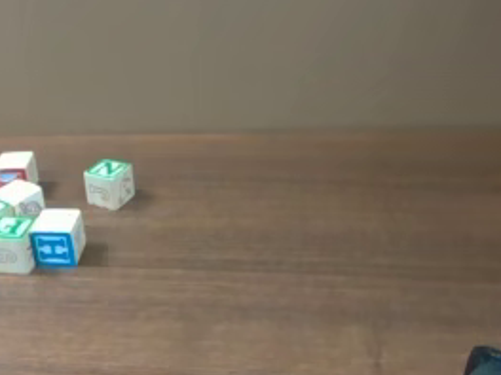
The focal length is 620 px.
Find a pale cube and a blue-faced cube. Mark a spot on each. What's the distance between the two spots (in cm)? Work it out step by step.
Pale cube: pixel (10, 254), depth ~ 43.1 cm
Blue-faced cube: pixel (57, 233), depth ~ 42.8 cm
Offset across the image ~ 3.7 cm
Depth offset = 43.1 - 42.8 = 0.3 cm
Total distance = sqrt(offset across the image**2 + depth offset**2) = sqrt(3.7**2 + 0.3**2) = 3.7 cm
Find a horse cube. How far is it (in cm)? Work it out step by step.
Position in the image: (112, 173)
Edges: (86, 184), (133, 184)
Size in the image = 133 - 86 = 47 px
Actual size ~ 3.9 cm
Distance from the camera = focal length * actual size / size in the image = 620 * 3.9 / 47 = 51.4 cm
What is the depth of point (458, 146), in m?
0.563
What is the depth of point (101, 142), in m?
0.628
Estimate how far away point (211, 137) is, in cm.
61.9
